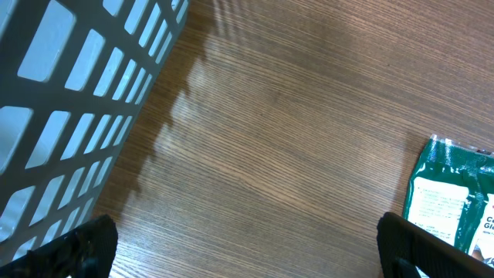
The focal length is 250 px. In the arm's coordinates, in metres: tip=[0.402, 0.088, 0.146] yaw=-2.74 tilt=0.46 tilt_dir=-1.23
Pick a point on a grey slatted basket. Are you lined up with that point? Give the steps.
Grey slatted basket: at (85, 49)
Where the gripper would land: (242, 174)
Gap right in the picture: about -0.065 m
Gap up in the picture: about 0.070 m
Picture right, in the arm's axes = (cos(yaw), sin(yaw)) = (cos(-2.74), sin(-2.74)) = (-0.920, -0.391)
Picture up, in the arm's axes = (-sin(yaw), cos(yaw)) = (0.391, -0.920)
Move = gap right * picture right + gap up * picture up = -0.065 * (-0.920, -0.391) + 0.070 * (0.391, -0.920) = (0.087, -0.039) m
Goal = tip + move = (0.402, 0.088) + (0.087, -0.039) = (0.489, 0.049) m
Distance to move = sqrt(0.087^2 + (-0.039)^2) = 0.095 m
Lined up (within 0.02 m)? 0.095 >= 0.02, so no
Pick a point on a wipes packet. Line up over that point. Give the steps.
Wipes packet: at (450, 192)
Where the gripper would land: (242, 174)
Gap right in the picture: about 0.214 m
Gap up in the picture: about -0.019 m
Picture right, in the arm's axes = (cos(yaw), sin(yaw)) = (cos(-2.74), sin(-2.74)) = (-0.920, -0.391)
Picture up, in the arm's axes = (-sin(yaw), cos(yaw)) = (0.391, -0.920)
Move = gap right * picture right + gap up * picture up = 0.214 * (-0.920, -0.391) + (-0.019) * (0.391, -0.920) = (-0.204, -0.066) m
Goal = tip + move = (0.402, 0.088) + (-0.204, -0.066) = (0.198, 0.022) m
Distance to move = sqrt((-0.204)^2 + (-0.066)^2) = 0.214 m
Lined up already (within 0.02 m)? 0.214 >= 0.02, so no
